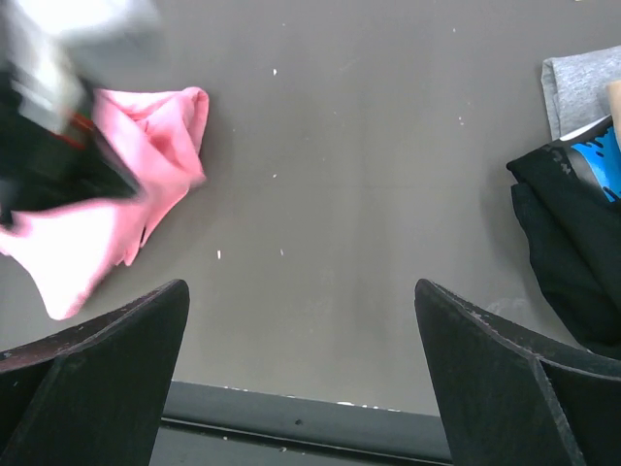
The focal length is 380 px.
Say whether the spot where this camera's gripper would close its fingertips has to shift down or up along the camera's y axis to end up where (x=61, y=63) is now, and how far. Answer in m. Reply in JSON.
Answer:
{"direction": "up", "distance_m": 0.110}

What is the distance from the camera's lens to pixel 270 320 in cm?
33.4

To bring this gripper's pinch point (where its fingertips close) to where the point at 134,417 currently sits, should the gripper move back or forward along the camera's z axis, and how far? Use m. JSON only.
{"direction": "back", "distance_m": 0.047}

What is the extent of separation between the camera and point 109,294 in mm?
381

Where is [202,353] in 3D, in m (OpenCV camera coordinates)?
(-0.098, 0.107, 0.345)

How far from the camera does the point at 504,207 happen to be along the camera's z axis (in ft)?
0.986

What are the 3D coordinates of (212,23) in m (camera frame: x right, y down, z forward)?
(-0.104, -0.227, 0.403)

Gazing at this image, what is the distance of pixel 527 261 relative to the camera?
290 mm

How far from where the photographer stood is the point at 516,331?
9.4 centimetres

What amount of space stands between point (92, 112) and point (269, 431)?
27.8 centimetres

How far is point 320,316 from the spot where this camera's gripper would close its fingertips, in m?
0.182

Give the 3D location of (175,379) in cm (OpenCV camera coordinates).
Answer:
(-12.5, 13.2, 34.8)

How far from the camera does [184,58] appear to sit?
1.327ft

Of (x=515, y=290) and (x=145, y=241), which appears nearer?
(x=515, y=290)

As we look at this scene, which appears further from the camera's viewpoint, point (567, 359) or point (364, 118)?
point (364, 118)

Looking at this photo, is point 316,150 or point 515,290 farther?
point 316,150

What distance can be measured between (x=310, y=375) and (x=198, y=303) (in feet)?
0.405

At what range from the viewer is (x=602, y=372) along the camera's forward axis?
0.216 feet

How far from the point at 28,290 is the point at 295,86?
1.174ft

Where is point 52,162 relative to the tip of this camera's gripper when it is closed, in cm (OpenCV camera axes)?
(-13.4, -5.9, 5.1)

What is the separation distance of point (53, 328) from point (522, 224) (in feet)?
1.455

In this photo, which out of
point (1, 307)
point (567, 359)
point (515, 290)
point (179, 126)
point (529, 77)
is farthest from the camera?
point (1, 307)

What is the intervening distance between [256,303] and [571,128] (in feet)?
0.943

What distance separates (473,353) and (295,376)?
245mm

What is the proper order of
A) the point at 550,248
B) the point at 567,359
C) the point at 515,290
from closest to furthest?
the point at 567,359
the point at 550,248
the point at 515,290

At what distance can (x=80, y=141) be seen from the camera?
202 mm

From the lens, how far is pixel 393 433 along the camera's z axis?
0.980ft
